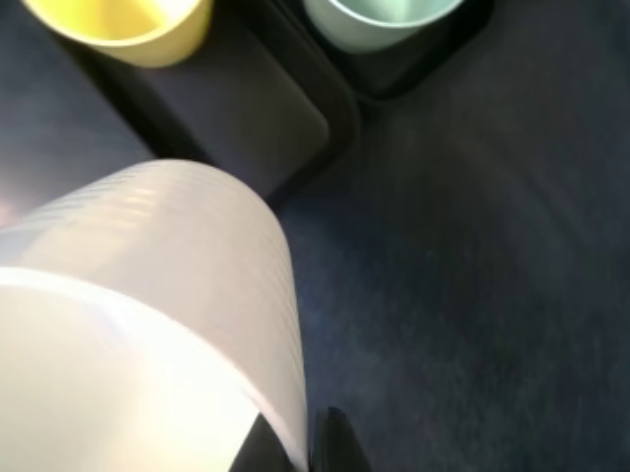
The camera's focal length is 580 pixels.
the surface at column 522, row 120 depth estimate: 34.5 cm
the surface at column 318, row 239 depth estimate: 33.8 cm
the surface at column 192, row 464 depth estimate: 13.3 cm
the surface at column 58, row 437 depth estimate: 12.8 cm
